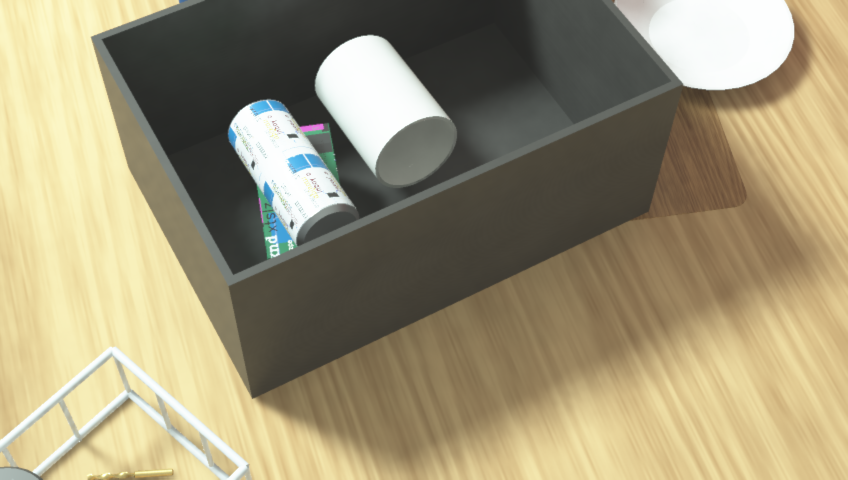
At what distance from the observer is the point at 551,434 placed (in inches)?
40.27

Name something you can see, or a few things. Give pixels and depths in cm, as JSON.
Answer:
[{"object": "can", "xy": [289, 172], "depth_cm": 99.3}, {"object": "mug", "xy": [384, 109], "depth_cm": 105.3}]

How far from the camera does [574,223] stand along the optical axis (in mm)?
1087

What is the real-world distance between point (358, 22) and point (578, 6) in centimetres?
19.9

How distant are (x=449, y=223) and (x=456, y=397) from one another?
0.490ft

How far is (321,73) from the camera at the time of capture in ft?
3.615

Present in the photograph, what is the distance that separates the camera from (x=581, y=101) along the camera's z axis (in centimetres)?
115.8

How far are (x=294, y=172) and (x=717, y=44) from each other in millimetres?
475

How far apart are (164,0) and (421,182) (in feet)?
1.094

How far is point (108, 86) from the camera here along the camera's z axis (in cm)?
104.6

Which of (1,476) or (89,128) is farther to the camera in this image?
(89,128)

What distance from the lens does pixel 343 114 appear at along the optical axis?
42.62 inches

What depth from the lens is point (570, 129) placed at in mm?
974

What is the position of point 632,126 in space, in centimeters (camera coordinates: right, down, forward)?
(16.1, -8.8, 101.1)

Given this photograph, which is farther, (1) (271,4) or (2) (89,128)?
(2) (89,128)

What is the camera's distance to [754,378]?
41.45 inches

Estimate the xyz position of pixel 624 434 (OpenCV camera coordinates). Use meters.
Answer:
(0.157, 0.152, 1.024)

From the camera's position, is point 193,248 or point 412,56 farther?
point 412,56
